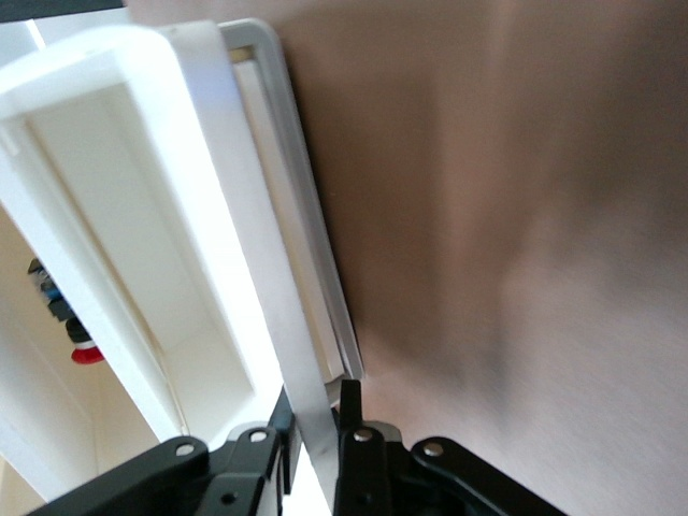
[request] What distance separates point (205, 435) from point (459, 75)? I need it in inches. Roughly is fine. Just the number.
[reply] 11
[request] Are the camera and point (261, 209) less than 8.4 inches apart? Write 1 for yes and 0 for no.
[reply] 1
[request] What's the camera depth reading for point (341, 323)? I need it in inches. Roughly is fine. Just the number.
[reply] 13
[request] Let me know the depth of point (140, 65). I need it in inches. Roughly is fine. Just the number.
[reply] 4
